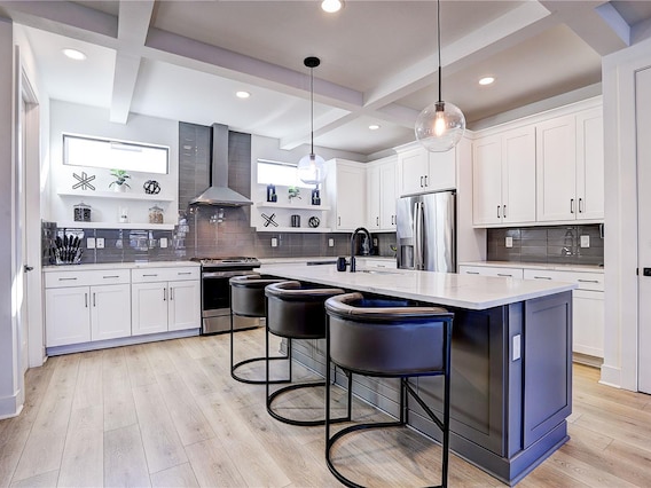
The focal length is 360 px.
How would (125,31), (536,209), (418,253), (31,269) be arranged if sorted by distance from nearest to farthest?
(125,31)
(31,269)
(536,209)
(418,253)

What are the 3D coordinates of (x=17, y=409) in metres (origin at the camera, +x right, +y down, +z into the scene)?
(-2.05, 1.10, 2.38)

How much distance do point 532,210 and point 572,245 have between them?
569mm

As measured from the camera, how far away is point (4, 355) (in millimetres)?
2323

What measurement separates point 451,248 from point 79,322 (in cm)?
417

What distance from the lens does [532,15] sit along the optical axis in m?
2.39

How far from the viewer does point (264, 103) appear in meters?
4.19

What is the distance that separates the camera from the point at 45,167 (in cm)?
376

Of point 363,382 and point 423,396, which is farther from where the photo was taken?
point 363,382

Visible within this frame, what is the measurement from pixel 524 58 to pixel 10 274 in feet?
14.2

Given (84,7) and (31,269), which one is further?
(31,269)

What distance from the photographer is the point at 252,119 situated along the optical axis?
475cm

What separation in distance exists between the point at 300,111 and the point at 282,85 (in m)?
1.09

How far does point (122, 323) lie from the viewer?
12.8ft

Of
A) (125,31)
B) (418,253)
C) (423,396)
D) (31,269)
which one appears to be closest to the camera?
(423,396)

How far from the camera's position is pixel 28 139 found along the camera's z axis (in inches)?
128

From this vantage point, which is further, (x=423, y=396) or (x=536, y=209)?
(x=536, y=209)

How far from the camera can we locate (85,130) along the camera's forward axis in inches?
167

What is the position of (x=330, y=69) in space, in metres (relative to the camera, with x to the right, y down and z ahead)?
(0.05, -1.63, 3.36)

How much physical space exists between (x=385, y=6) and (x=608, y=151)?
82.5 inches

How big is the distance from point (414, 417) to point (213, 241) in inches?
148

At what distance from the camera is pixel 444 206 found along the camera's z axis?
4459mm

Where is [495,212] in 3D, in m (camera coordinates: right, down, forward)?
(2.03, -0.38, 4.31)
